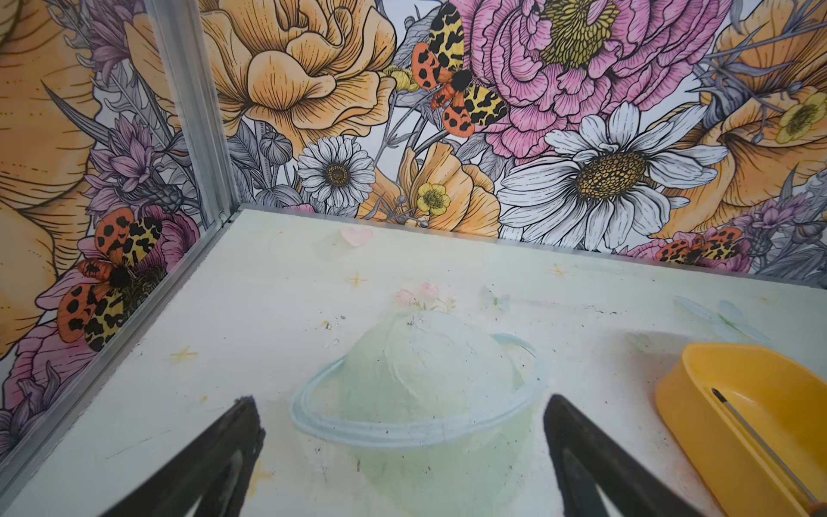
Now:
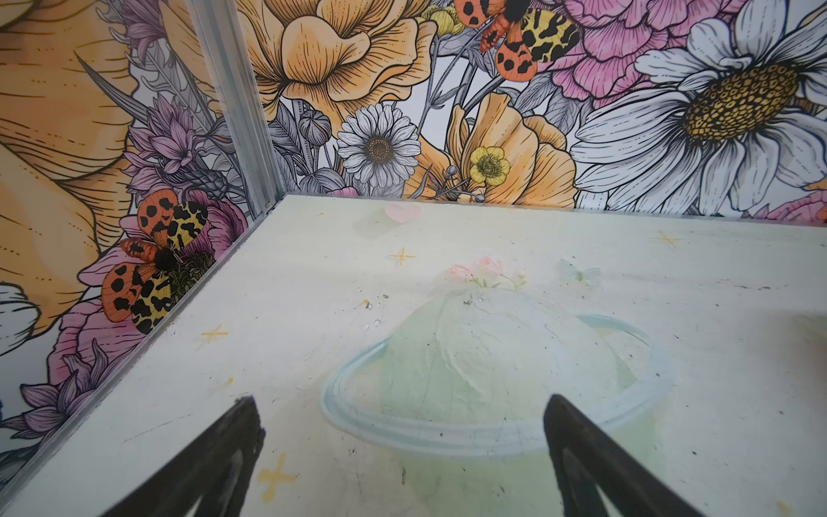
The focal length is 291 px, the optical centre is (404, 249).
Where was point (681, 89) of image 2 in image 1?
[575, 160]
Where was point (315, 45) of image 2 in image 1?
[282, 76]
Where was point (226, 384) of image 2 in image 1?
[202, 402]
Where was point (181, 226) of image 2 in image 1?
[136, 243]
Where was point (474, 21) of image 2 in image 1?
[427, 84]
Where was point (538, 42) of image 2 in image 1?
[476, 109]
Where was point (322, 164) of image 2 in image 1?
[280, 181]
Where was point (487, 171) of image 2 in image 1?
[431, 203]
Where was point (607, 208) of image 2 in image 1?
[522, 240]
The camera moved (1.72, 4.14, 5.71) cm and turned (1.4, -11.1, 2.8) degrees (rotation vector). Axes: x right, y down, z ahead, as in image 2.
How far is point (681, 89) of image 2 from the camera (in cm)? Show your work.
In image 1: (575, 160)
Lens distortion: small, but non-square pixels can throw off triangulation
Depth by eye ≈ 34.7 cm
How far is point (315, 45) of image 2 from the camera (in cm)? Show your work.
In image 1: (282, 76)
Lens distortion: small, but non-square pixels can throw off triangulation
Depth by eye ≈ 37.9 cm
